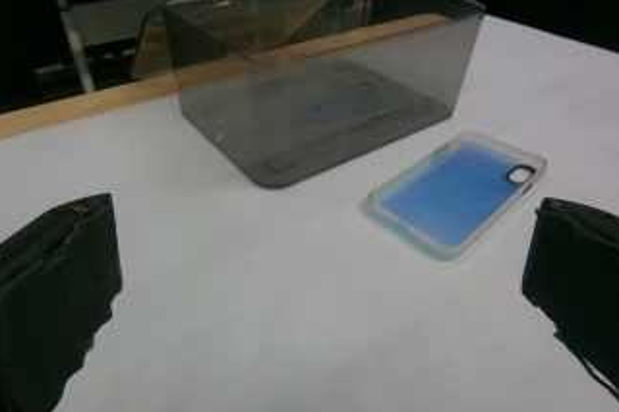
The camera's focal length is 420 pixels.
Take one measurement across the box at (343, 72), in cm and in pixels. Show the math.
Actual size ~ 25.8 cm
Opposite edges: (179, 98), (471, 52)
Size in pixels = sqrt((471 - 179)**2 + (98 - 52)**2) = 296 px
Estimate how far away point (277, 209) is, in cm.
30.0
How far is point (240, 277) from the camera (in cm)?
25.3
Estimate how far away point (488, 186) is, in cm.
32.1
